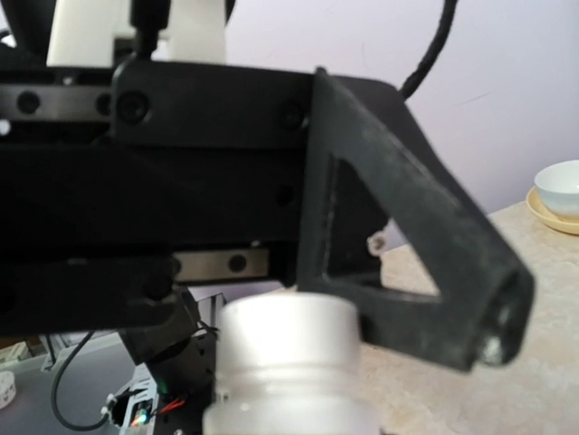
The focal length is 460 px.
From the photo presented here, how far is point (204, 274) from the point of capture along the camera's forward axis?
0.129m

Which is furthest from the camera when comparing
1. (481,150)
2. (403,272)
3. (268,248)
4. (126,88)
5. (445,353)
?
(481,150)

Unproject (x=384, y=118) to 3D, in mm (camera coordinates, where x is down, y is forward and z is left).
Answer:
(-21, 93, -21)

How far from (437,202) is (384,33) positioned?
641mm

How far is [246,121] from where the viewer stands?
4.32 inches

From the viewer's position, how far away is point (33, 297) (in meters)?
0.100

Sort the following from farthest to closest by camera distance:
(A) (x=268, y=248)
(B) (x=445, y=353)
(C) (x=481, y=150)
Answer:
(C) (x=481, y=150)
(A) (x=268, y=248)
(B) (x=445, y=353)

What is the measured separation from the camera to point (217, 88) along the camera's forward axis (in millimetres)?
104

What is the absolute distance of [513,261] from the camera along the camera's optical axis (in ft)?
0.197

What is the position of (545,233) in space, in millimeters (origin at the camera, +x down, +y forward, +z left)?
(22, 598, -366)

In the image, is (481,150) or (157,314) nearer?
(157,314)

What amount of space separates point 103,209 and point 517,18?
2.508 feet

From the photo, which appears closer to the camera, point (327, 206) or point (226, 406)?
point (226, 406)

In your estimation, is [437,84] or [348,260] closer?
[348,260]

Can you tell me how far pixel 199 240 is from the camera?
0.378 feet

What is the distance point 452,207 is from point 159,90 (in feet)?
0.221

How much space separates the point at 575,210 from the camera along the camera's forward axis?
0.545 metres

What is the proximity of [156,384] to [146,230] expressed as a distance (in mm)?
517

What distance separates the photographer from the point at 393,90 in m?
0.111

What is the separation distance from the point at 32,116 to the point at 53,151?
0.017m

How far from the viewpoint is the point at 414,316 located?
79mm

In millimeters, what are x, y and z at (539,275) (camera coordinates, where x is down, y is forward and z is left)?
(71, 520, -312)
